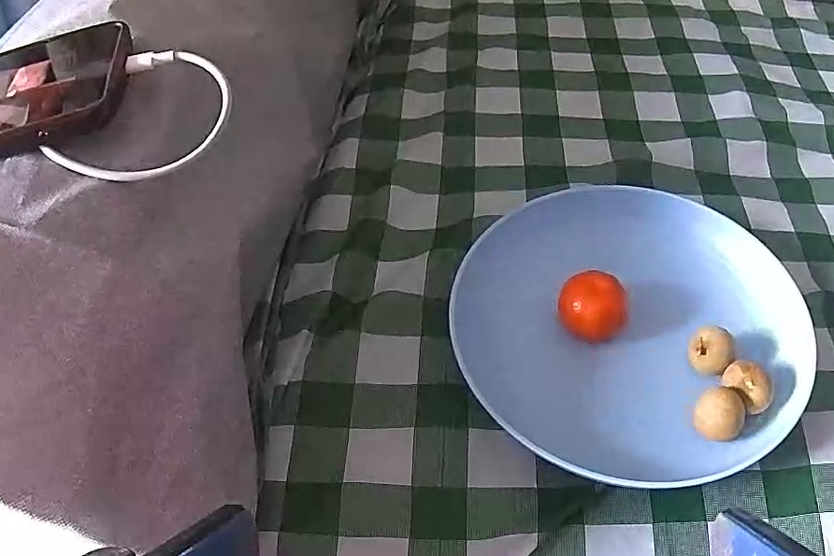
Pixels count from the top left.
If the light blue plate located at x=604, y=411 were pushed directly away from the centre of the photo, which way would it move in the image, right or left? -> right
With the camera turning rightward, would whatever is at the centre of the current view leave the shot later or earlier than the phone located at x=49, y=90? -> later
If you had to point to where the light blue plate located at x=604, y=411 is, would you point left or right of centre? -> right
